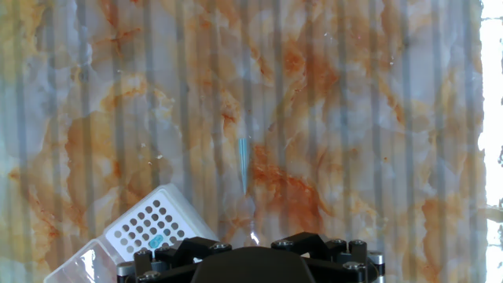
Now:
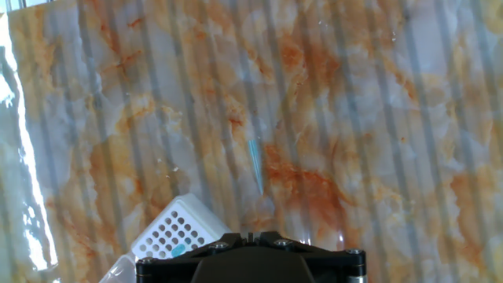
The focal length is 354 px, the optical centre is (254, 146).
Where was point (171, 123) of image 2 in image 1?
[162, 109]
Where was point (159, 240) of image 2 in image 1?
[137, 228]
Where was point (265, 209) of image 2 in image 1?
[245, 209]
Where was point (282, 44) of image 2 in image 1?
[286, 49]
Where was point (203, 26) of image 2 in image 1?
[209, 15]
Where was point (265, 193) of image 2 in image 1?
[248, 193]
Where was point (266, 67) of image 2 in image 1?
[267, 68]
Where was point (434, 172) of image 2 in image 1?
[409, 194]
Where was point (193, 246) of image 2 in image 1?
[172, 238]
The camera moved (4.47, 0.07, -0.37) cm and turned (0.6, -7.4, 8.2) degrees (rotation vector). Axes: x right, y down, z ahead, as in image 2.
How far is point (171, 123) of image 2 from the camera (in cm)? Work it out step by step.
In image 1: (162, 109)
Lens distortion: small
With the camera's turn undone = (162, 109) rotated by (-0.6, 7.4, -8.2) degrees = (205, 124)
Parallax in x = 205 - 171 = 34 px
Pixels from centre = 205 - 254 = -49 px
Depth = (focal length * move right - pixels from centre * move ahead) / parallax = (354 * 4.47 - (-49) * (-0.37)) / 34 = (1582.38 - 18.13) / 34 = 1564.25 / 34 = 46.0 cm
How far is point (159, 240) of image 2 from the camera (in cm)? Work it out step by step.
In image 1: (137, 228)
Lens distortion: small
With the camera's turn undone = (137, 228) rotated by (-0.6, 7.4, -8.2) degrees = (198, 242)
Parallax in x = 198 - 159 = 39 px
Pixels from centre = 198 - 254 = -56 px
Depth = (focal length * move right - pixels from centre * move ahead) / parallax = (354 * 4.47 - (-56) * (-0.37)) / 39 = (1582.38 - 20.72) / 39 = 1561.66 / 39 = 40.0 cm
